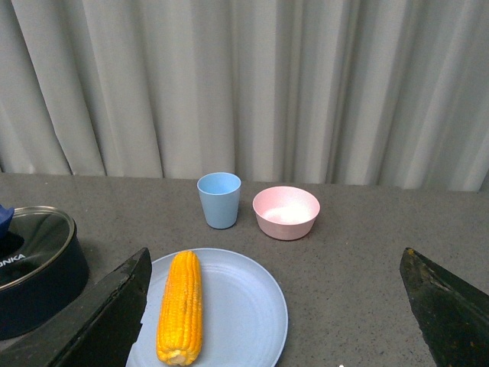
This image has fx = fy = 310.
Could you tell me how far to the left or right the corn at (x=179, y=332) is from the fingers, in centimeters? Answer: 8.0 centimeters left
What's the depth of the corn in this frame, in centimeters? Answer: 33.1 centimeters
Compute the x-y correction (end-effector frame, no approach) needed to point the gripper at the plate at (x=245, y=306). (in centimeters) Answer: 0.8 centimeters left, then 27.5 centimeters down
Please report the up or down distance, in the wrist camera image, between the gripper's pointing line and the corn. (in centimeters) Answer: 23.4 centimeters down
